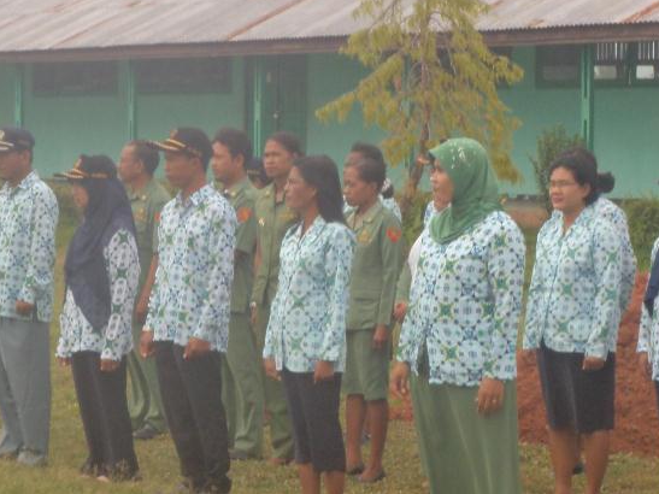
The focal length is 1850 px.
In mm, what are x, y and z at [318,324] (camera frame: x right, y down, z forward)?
(-50, 358, 8525)

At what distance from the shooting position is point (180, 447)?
31.0ft

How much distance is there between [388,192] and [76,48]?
55.3ft

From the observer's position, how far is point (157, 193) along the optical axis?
37.0ft

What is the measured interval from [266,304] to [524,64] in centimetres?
1476

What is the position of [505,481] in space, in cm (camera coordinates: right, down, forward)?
(74, 98, 775)

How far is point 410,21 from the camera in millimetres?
20204

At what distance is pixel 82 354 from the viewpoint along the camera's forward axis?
996 cm

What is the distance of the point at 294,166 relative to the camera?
340 inches

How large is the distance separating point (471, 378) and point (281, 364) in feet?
3.96

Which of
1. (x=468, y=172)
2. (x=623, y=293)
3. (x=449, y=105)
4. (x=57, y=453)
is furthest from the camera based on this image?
(x=449, y=105)

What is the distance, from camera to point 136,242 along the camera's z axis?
10.4 m

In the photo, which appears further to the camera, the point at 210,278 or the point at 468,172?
the point at 210,278

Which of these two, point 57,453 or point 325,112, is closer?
point 57,453

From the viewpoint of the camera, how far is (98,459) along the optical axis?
10118mm

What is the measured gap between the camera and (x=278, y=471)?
10.5 m

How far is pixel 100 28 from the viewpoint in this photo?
28.0 metres

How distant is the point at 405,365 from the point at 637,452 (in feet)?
12.1

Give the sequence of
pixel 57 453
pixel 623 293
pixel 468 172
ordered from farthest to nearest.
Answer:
pixel 57 453 > pixel 623 293 > pixel 468 172

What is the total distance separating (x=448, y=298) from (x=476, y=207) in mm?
395

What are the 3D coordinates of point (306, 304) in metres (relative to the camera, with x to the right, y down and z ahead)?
(-0.11, 0.26, 8.54)

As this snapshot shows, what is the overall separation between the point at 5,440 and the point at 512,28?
12.6m

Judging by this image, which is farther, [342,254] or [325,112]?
[325,112]
